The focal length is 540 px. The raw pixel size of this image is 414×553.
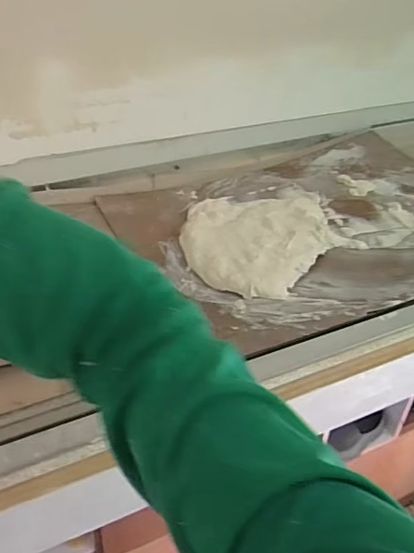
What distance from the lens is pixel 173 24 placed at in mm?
753

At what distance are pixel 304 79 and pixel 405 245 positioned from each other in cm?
36.9

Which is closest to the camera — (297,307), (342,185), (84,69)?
(297,307)

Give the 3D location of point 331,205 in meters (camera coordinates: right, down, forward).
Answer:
(0.180, -0.104, 0.788)

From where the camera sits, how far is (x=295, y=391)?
1.575ft

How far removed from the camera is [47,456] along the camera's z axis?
1.383 feet

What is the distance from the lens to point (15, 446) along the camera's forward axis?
42.5 centimetres

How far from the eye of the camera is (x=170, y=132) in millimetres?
822

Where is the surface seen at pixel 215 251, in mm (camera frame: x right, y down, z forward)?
(10, -31, 675)

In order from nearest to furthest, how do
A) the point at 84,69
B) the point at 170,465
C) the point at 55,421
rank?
the point at 170,465 < the point at 55,421 < the point at 84,69

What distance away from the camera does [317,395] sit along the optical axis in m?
0.481

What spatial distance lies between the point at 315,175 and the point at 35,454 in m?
0.589

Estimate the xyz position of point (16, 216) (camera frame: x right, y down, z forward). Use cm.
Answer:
(-10.4, -3.3, 29.3)

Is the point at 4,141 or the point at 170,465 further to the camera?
the point at 4,141

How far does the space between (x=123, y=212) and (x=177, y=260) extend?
0.414ft

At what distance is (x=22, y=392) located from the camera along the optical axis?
543 millimetres

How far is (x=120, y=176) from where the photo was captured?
2.731ft

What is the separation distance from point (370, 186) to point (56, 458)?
1.913ft

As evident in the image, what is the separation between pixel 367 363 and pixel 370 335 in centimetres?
3.1

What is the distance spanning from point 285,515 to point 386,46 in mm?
901

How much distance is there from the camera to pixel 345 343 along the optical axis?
51.9 centimetres

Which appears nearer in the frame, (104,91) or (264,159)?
(104,91)

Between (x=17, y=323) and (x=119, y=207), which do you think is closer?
(x=17, y=323)
